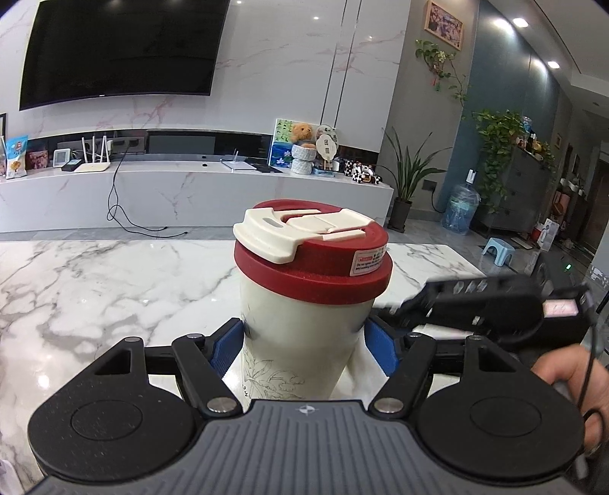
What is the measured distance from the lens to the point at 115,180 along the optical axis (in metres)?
1.166

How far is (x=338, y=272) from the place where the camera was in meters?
0.105

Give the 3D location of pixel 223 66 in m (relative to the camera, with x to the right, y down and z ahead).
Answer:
(-0.466, -1.064, 1.299)

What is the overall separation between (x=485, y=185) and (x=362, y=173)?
1476 millimetres

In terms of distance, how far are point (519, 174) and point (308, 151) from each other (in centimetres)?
229.5

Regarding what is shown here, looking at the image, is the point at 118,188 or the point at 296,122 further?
the point at 296,122

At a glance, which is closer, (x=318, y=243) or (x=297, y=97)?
(x=318, y=243)

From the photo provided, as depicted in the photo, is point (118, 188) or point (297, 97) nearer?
point (118, 188)

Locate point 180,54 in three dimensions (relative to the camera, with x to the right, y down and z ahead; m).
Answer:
(-0.656, -1.045, 1.105)

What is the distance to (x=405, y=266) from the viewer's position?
572mm

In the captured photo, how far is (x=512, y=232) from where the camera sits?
2.793m

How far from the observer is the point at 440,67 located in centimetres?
171.8

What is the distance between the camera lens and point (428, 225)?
2.315 meters

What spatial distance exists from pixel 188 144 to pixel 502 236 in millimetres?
3024

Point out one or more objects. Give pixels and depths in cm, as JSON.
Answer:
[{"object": "red lid", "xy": [316, 262], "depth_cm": 10.3}, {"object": "cream cup", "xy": [301, 335], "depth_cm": 11.3}, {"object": "small sticker", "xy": [368, 262], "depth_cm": 10.9}, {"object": "marble table", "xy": [95, 289], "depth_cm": 32.3}]

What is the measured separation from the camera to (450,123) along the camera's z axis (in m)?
2.010

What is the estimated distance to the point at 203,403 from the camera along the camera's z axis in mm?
61

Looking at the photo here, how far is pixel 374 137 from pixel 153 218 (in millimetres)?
1532
